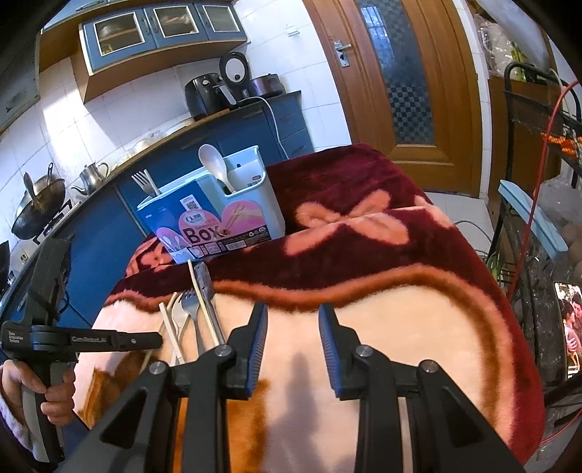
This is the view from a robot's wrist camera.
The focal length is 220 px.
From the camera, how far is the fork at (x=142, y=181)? 287 millimetres
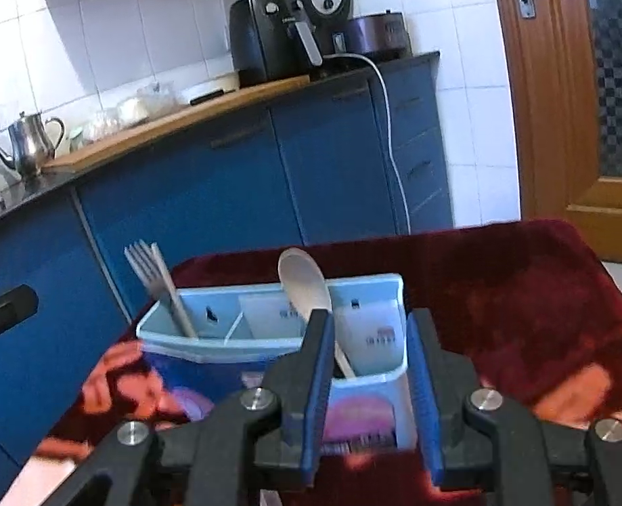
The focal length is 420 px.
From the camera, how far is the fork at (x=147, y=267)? 320 millimetres
